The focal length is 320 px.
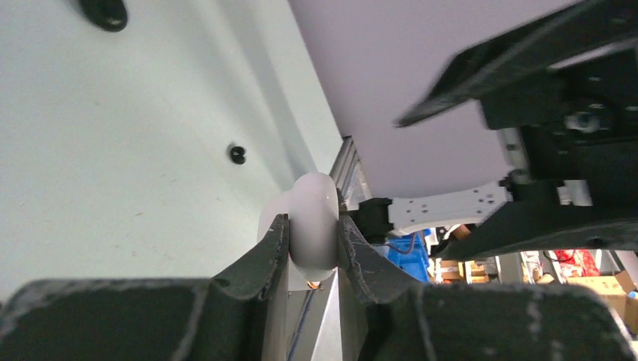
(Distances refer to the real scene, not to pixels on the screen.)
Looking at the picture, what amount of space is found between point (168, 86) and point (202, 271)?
21.5 cm

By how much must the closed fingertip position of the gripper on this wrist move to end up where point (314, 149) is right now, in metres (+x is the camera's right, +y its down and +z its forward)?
(-0.012, -0.087, 0.546)

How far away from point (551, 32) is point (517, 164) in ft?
0.321

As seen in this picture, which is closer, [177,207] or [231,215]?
[177,207]

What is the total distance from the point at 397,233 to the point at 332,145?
0.293 metres

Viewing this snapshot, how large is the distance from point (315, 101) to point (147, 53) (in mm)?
426

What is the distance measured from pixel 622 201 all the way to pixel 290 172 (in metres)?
0.465

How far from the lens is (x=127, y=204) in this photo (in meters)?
0.303

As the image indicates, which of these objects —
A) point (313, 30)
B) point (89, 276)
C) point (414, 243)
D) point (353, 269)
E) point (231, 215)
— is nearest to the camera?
point (353, 269)

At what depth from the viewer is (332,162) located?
773 millimetres

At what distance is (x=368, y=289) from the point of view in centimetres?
7.0

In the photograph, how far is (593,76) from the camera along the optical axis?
181 millimetres

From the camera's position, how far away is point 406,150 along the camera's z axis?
895 millimetres

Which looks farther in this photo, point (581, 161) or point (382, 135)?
point (382, 135)

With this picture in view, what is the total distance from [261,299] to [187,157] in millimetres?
344

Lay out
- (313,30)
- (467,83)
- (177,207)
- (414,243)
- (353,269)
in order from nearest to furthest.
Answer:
(353,269)
(467,83)
(177,207)
(313,30)
(414,243)

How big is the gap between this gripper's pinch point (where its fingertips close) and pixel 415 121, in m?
0.086

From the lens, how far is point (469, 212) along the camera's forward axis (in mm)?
515

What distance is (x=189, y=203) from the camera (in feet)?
1.210

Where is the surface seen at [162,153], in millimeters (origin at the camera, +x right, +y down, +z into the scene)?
(-171, -30, 347)

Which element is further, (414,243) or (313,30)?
(414,243)

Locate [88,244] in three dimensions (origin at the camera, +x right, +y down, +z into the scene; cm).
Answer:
(-19.4, 5.3, 26.7)

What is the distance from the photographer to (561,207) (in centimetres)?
20.0

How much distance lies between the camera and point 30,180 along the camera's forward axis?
238 mm

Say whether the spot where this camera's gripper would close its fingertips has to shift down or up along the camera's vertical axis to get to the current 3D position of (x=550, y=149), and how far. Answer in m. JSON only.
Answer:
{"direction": "up", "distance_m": 0.040}

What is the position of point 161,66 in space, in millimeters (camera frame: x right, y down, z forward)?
(-180, -128, 361)

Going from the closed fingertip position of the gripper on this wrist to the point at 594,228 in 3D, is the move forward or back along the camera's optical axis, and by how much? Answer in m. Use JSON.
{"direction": "forward", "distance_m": 0.028}
